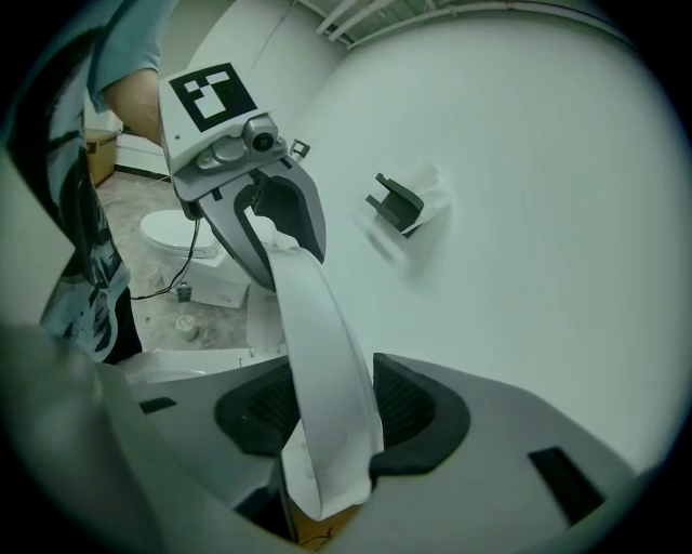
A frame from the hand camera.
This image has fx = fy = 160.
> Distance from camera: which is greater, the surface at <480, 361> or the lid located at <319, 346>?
the surface at <480, 361>
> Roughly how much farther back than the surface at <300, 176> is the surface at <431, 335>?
~21.3 cm
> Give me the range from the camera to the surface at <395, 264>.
~46.4 cm
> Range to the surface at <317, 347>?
~7.7 cm
